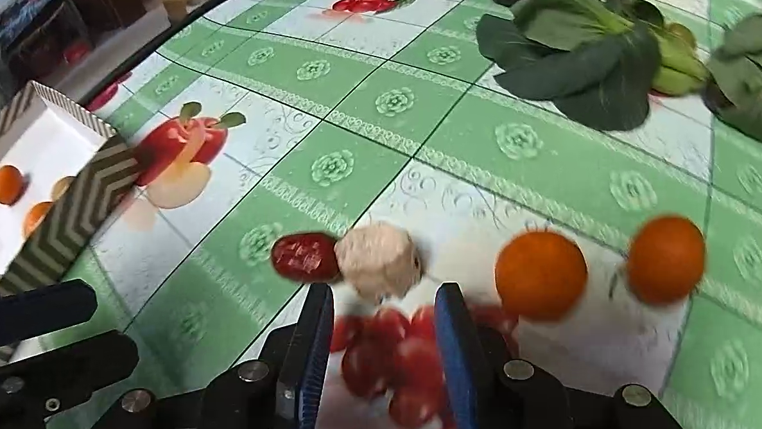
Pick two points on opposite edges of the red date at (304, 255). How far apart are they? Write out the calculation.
True size: about 2.0 cm
Endpoints: (303, 231), (306, 284)
Apparent size = sqrt((306 - 303)^2 + (284 - 231)^2) = 53 px
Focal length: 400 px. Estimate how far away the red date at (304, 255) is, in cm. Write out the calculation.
Depth = focal length * true size / apparent size = 400 * 2.0 / 53 = 15.1 cm
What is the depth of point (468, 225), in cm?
15.5
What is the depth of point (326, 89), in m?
0.228
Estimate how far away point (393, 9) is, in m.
0.282
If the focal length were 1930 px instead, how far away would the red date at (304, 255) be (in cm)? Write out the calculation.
Depth = focal length * true size / apparent size = 1930 * 2.0 / 53 = 72.8 cm
